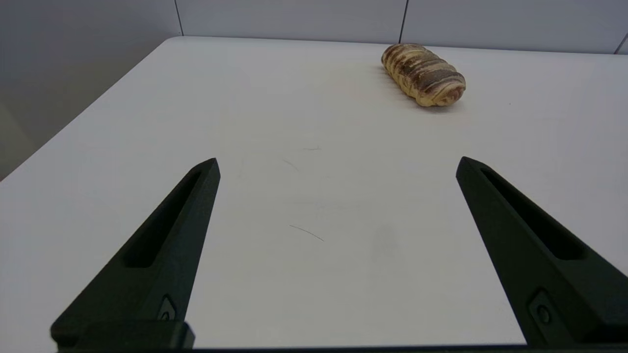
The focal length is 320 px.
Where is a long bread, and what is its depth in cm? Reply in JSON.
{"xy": [423, 75], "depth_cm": 40.0}
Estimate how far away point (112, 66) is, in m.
0.62
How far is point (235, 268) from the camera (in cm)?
22.3
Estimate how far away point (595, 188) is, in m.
0.30
